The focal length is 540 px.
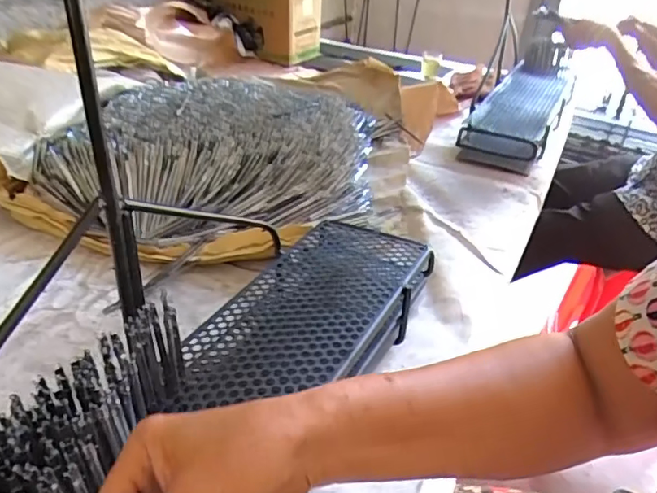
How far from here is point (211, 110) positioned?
88.1 centimetres

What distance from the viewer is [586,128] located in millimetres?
2409

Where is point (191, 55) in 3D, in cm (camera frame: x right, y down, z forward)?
(-38.6, -53.7, 151.5)

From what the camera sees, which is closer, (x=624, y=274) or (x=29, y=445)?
(x=29, y=445)

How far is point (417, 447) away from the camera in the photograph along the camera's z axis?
0.298 metres

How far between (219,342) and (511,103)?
994 mm

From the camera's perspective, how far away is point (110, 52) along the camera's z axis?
3.454ft

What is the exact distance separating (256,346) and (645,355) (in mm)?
293

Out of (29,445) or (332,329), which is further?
(332,329)

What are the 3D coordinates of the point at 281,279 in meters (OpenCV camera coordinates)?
(-0.049, 0.034, 0.561)

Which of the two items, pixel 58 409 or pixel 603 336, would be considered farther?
pixel 603 336

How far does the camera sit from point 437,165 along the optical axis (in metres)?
1.031

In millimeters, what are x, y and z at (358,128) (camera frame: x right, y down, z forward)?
(59, -236, 1072)

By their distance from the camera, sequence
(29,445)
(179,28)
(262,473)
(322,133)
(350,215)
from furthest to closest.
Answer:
(179,28), (322,133), (350,215), (29,445), (262,473)

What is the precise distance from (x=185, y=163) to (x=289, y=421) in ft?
1.902

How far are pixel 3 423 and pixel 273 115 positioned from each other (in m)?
0.691

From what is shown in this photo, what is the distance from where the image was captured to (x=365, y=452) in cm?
28.8

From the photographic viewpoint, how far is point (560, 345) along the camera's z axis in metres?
0.357

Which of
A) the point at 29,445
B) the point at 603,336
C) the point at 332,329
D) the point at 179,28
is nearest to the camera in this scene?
the point at 29,445

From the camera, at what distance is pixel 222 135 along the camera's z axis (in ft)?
2.714

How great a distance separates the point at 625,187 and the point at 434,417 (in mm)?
972

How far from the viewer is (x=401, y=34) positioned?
2647mm

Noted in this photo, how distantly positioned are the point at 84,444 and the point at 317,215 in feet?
1.780
